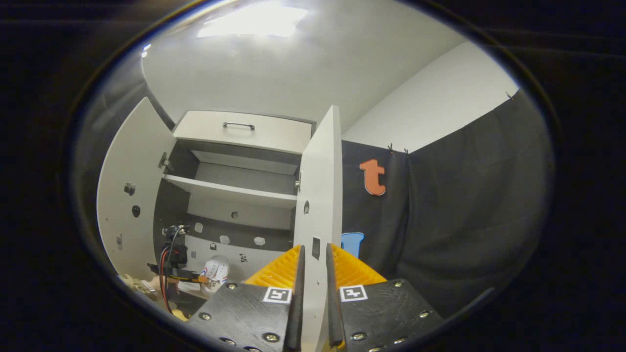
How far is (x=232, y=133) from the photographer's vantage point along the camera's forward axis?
16.88 inches

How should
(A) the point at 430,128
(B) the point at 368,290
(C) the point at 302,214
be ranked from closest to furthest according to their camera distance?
(B) the point at 368,290 < (C) the point at 302,214 < (A) the point at 430,128

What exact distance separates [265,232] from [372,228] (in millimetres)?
564

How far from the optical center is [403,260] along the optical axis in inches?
28.22

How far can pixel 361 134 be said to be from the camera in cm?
182.8

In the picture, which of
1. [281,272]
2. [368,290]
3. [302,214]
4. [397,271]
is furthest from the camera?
[397,271]

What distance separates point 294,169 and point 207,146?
0.36 meters

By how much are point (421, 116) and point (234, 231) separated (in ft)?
5.15

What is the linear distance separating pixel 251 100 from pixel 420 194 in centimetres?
216.0

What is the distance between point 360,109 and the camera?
1836 mm

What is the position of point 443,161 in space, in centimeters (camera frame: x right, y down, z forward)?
(77.0, -12.0, 70.1)

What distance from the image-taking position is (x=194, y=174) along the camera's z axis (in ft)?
1.83

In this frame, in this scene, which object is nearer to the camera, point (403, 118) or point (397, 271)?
point (397, 271)

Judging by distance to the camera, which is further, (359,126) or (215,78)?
(359,126)

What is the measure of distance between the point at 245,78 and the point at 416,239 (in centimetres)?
230.1

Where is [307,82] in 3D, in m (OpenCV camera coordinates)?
(-0.072, -1.252, 1.485)

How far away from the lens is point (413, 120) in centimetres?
109.6

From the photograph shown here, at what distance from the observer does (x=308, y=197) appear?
0.31 meters

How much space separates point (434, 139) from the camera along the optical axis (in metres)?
0.86

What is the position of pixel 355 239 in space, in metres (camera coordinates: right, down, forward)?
(0.225, 0.371, 0.770)

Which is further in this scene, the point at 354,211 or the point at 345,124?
the point at 345,124

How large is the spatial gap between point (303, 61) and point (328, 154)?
5.365 ft

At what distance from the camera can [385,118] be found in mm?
1468
